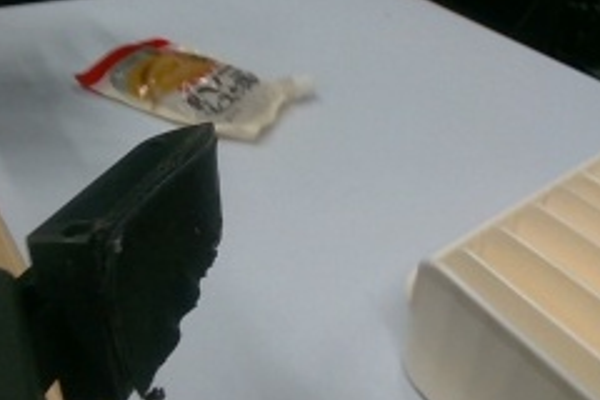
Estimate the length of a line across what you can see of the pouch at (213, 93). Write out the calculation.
Actual span ~ 15.8 cm
Edge pixels: (95, 61), (279, 111)
Span in the image = sqrt((279 - 95)**2 + (111 - 61)**2) = 191 px
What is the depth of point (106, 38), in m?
0.497
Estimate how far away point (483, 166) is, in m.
0.403
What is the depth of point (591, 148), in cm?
44.3
